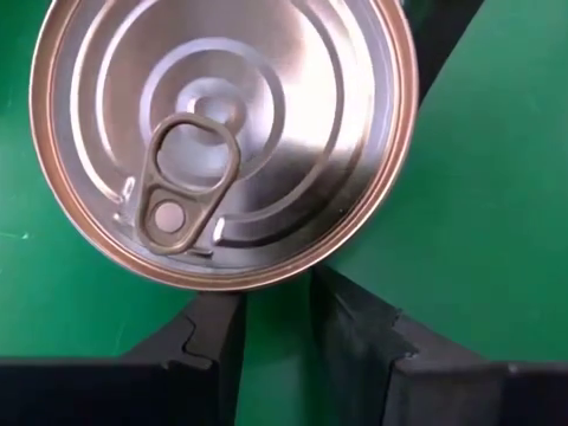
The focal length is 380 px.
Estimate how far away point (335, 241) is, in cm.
9.6
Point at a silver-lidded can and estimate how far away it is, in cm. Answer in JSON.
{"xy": [224, 108], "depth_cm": 10.5}
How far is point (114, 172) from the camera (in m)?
0.108
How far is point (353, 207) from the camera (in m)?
0.097
